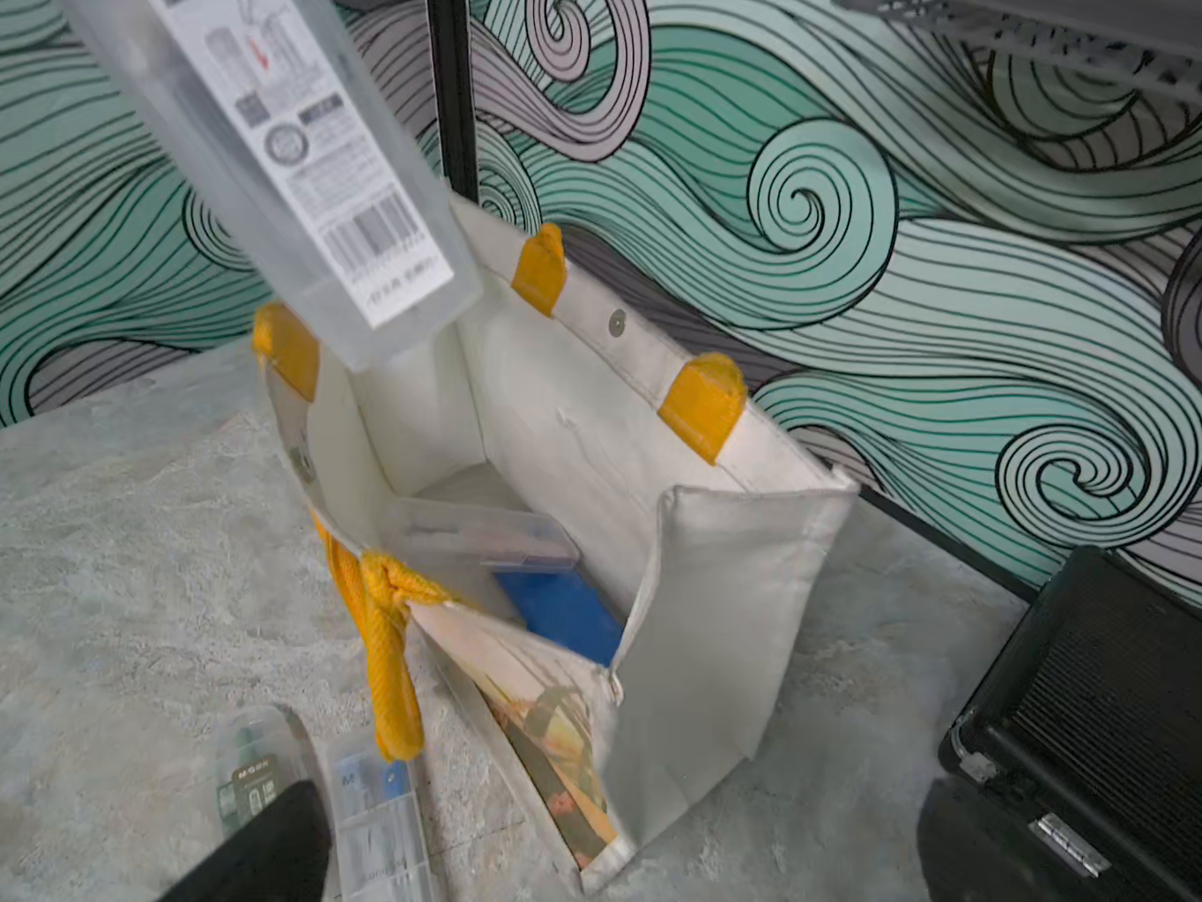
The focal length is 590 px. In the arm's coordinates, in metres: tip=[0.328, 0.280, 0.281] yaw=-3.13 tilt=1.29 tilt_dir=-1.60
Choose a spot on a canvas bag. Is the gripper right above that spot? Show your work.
Canvas bag: pixel (552, 411)
Spot straight below the gripper: below the picture
Offset right in the picture ~ -0.022 m
Offset up in the picture ~ 0.242 m
Picture right, in the arm's axes = (cos(yaw), sin(yaw)) = (cos(-3.13), sin(-3.13)) = (-1.000, -0.012)
Picture up, in the arm's axes = (-sin(yaw), cos(yaw)) = (0.012, -1.000)
Move = offset right * picture right + offset up * picture up = -0.022 * (-1.000, -0.012) + 0.242 * (0.012, -1.000) = (0.025, -0.242) m
New position = tip + move = (0.328, 0.280) + (0.025, -0.242) = (0.353, 0.038) m
Length of the move = sqrt(0.025**2 + (-0.242)**2) = 0.243 m
Lined up (within 0.02 m)? 0.243 >= 0.02, so no
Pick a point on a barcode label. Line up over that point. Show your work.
Barcode label: pixel (364, 238)
Spot straight below the gripper: below the picture
Offset right in the picture ~ -0.066 m
Offset up in the picture ~ 0.105 m
Picture right, in the arm's axes = (cos(yaw), sin(yaw)) = (cos(-3.13), sin(-3.13)) = (-1.000, -0.012)
Picture up, in the arm's axes = (-sin(yaw), cos(yaw)) = (0.012, -1.000)
Move = offset right * picture right + offset up * picture up = -0.066 * (-1.000, -0.012) + 0.105 * (0.012, -1.000) = (0.067, -0.104) m
New position = tip + move = (0.328, 0.280) + (0.067, -0.104) = (0.395, 0.176) m
Length of the move = sqrt(0.067**2 + (-0.104)**2) = 0.124 m
Lined up already (within 0.02 m)? 0.124 >= 0.02, so no
